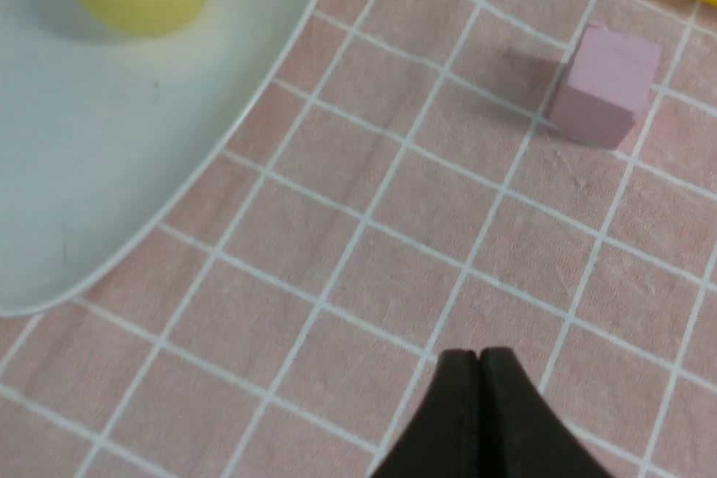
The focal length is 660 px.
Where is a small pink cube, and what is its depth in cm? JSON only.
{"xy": [605, 85], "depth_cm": 27.5}
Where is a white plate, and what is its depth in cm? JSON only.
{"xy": [77, 172], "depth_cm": 27.7}
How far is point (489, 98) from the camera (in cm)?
30.8
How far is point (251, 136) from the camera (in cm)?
29.3
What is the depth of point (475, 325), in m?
0.274
